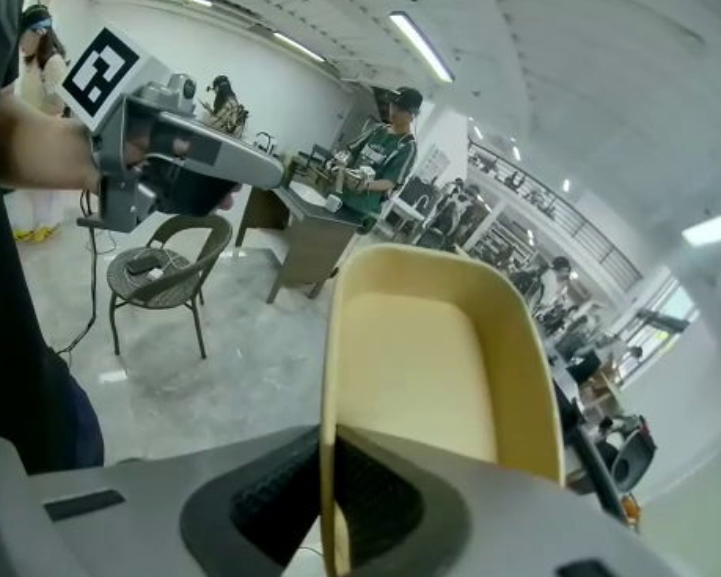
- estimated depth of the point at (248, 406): 0.99 m.
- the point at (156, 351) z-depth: 0.91 m.
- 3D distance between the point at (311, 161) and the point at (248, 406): 5.32 m.
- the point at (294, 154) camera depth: 5.47 m.
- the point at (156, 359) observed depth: 0.88 m.
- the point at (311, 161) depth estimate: 5.01 m.
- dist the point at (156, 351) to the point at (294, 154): 5.88 m.
